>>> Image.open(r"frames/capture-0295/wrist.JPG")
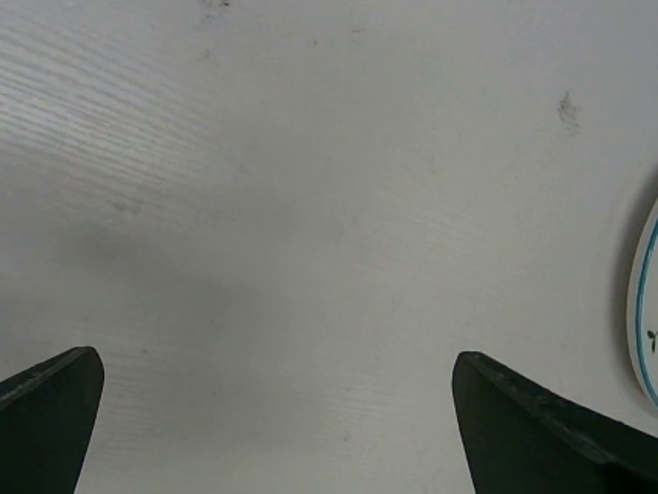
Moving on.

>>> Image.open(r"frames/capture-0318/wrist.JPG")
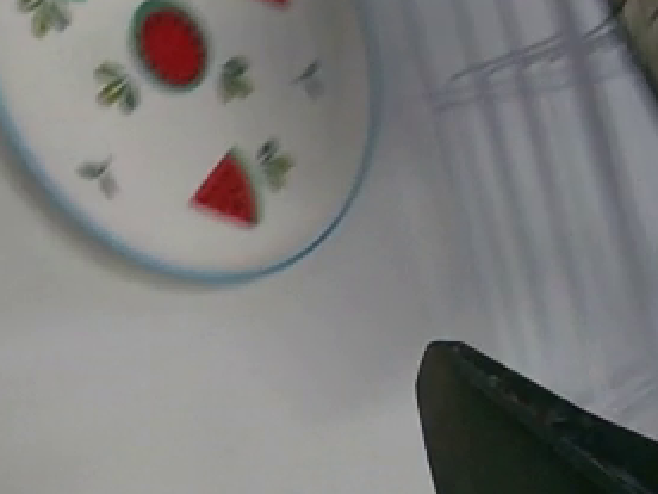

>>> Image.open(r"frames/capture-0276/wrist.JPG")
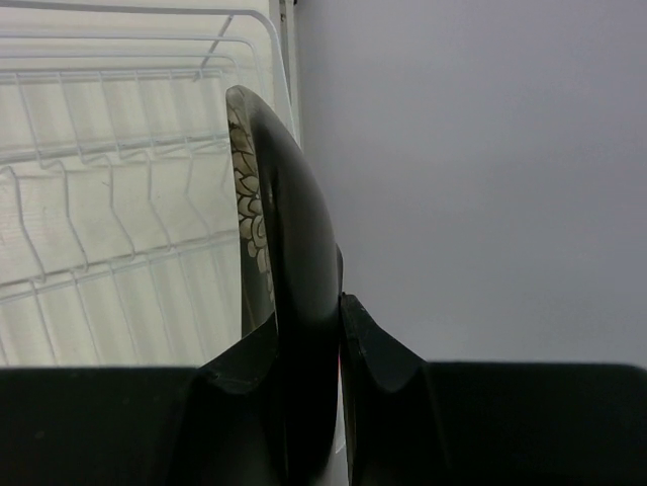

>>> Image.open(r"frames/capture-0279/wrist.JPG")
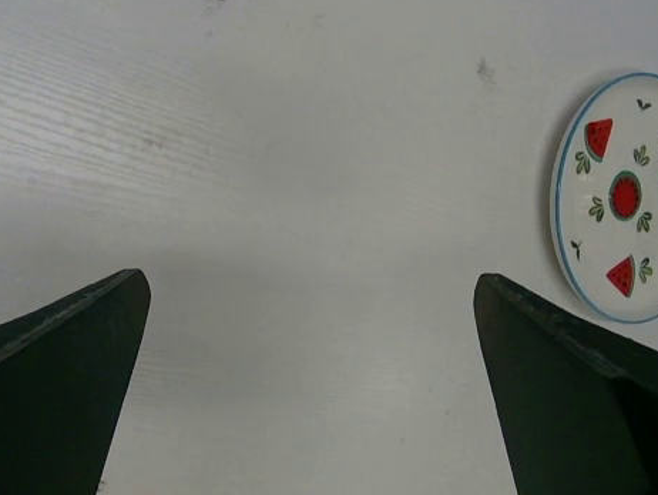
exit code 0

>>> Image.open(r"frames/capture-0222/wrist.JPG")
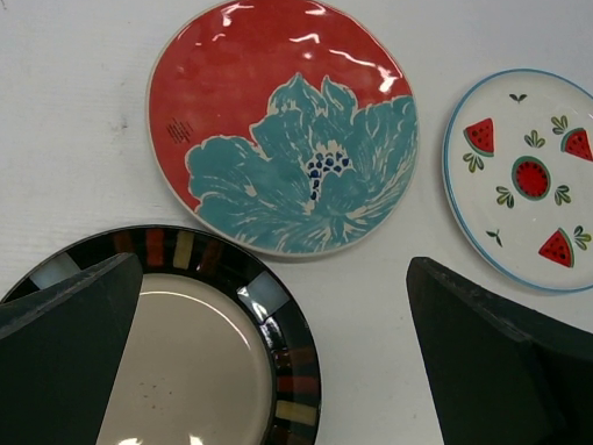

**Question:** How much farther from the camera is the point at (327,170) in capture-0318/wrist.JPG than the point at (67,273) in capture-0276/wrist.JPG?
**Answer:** 8.9 cm

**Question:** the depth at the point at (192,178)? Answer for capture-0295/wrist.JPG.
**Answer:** approximately 24.0 cm

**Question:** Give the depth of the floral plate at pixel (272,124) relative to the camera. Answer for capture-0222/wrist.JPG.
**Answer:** approximately 35.9 cm

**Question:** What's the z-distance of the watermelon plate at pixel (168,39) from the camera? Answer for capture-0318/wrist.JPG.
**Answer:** approximately 39.3 cm

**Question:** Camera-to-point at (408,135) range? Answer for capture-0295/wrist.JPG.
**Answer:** approximately 28.3 cm

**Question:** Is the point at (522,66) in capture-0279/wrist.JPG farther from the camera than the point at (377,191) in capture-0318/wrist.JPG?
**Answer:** nope

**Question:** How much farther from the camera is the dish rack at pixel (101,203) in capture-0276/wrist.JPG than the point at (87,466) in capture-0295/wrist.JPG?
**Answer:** 12.9 cm

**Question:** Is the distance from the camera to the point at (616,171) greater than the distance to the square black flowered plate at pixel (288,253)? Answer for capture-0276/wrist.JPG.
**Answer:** yep

